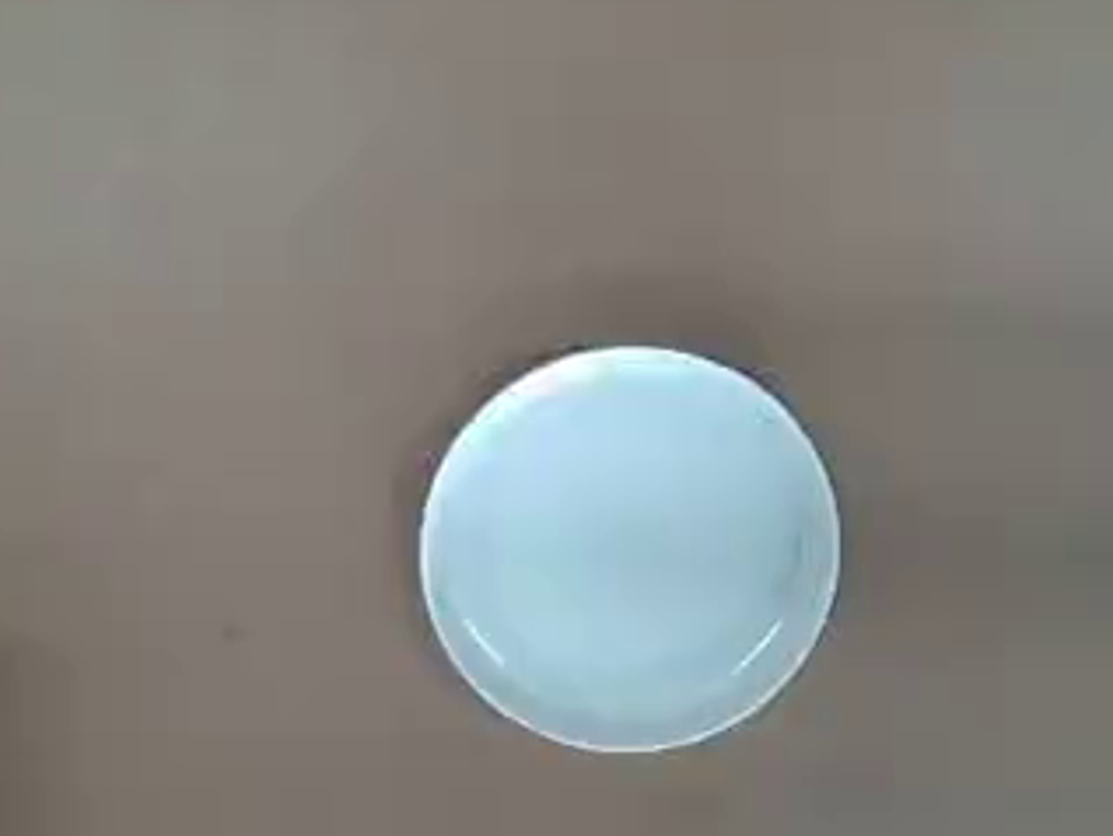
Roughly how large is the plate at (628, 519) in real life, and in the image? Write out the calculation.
Real size ≈ 18.6 cm
Edges: (421, 549), (838, 549)
Apparent size = 838 - 421 = 417 px
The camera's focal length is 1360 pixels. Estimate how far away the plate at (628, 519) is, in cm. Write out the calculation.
Distance from the camera = focal length · real size / apparent size = 1360 · 18.6 / 417 = 60.7 cm
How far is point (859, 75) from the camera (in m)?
0.581
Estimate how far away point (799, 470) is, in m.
0.602
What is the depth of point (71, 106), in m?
0.589
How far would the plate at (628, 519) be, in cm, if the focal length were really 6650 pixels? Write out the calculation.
Distance from the camera = focal length · real size / apparent size = 6650 · 18.6 / 417 = 296.6 cm
